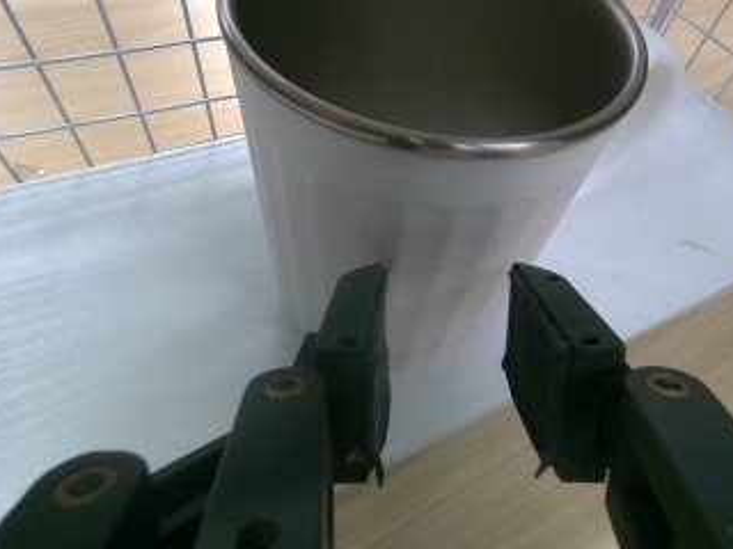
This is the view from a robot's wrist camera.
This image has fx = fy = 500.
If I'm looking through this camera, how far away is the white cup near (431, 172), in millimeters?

Approximately 75 millimeters

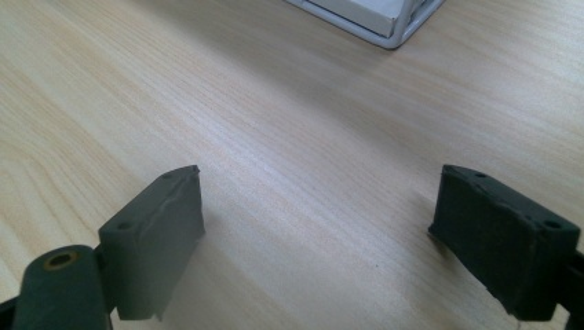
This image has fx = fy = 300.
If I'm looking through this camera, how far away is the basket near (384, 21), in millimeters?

Approximately 132 millimeters

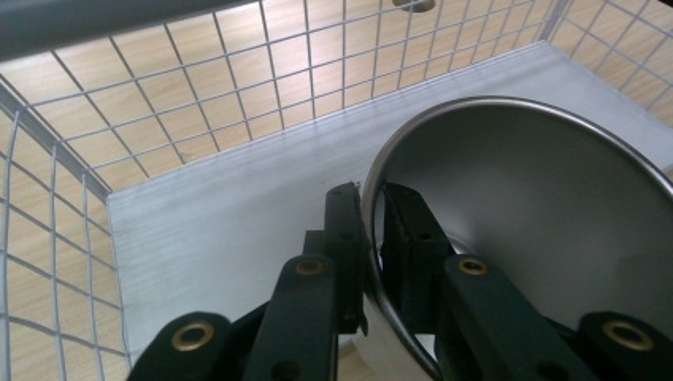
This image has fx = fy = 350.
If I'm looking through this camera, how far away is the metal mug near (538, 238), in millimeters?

Approximately 167 millimeters

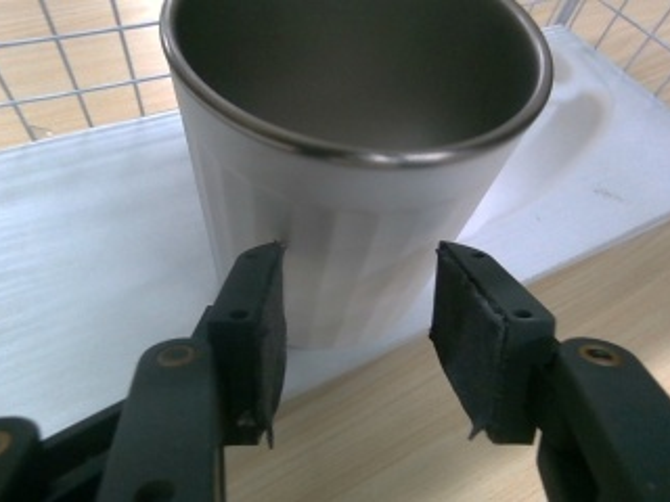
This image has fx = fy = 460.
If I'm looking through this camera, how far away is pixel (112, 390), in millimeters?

Approximately 148 millimeters

